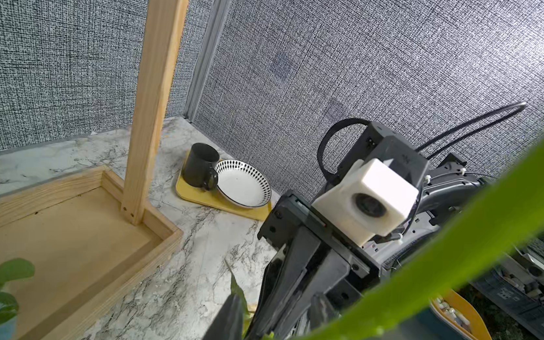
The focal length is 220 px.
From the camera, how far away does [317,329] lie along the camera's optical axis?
2.78 inches

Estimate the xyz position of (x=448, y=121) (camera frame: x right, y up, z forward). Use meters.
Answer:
(0.498, 0.128, 0.621)

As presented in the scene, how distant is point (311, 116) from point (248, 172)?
0.926ft

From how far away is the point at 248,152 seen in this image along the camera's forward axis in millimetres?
895

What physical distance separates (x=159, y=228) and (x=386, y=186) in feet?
1.546

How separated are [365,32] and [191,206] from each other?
0.666m

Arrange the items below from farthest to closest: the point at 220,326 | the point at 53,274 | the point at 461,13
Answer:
1. the point at 461,13
2. the point at 53,274
3. the point at 220,326

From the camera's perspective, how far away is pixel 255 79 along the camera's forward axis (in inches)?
31.35

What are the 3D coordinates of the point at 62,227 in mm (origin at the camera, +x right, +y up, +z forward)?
(-386, -99, 399)

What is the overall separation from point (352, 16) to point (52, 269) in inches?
33.82

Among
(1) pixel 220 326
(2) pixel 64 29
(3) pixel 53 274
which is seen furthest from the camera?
(2) pixel 64 29

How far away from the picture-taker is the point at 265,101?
80.6 centimetres

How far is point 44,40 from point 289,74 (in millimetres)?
598

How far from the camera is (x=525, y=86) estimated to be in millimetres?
541

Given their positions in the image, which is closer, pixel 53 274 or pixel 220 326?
pixel 220 326

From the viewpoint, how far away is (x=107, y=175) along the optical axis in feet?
1.558

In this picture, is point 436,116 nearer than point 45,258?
No

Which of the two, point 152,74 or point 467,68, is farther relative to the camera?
point 467,68

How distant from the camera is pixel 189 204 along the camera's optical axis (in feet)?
1.914

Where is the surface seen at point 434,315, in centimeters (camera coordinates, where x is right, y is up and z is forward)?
(50.6, -42.6, 66.4)

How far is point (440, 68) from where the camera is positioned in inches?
23.42

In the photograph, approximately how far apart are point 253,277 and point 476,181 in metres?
0.495

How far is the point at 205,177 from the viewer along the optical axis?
61.6 cm
